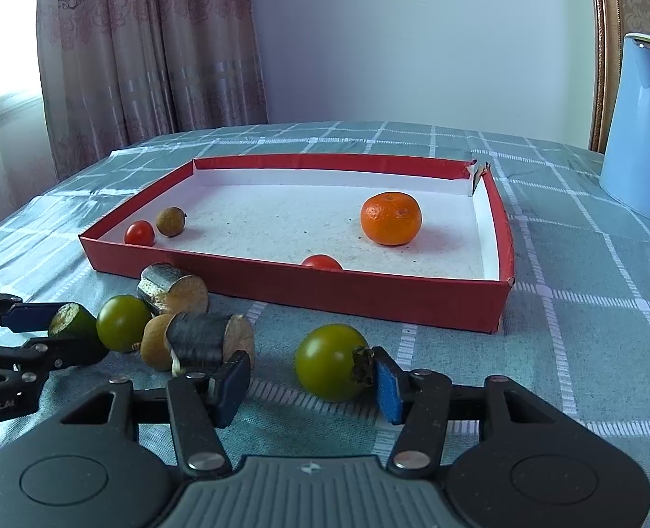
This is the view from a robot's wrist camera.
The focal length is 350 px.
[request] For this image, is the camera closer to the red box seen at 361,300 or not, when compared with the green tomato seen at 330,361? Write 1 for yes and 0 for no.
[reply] 0
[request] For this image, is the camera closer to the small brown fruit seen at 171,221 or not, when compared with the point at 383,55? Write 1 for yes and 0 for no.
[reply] 1
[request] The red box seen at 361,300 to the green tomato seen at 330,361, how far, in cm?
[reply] It's about 6.7cm.
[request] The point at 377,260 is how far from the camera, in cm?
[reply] Close to 24.3cm.
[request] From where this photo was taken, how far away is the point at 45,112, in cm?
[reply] Maybe 64.2cm.
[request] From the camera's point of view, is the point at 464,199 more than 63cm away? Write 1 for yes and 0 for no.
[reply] 0
